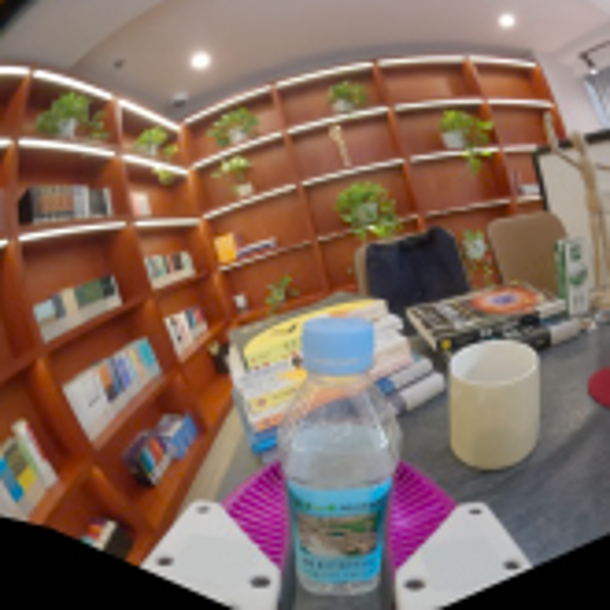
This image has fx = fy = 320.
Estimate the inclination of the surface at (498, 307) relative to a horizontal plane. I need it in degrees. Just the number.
2

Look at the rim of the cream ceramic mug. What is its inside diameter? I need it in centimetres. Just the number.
7.3

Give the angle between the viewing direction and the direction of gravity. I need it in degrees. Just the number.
78

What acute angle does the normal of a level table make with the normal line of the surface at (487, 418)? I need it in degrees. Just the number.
87

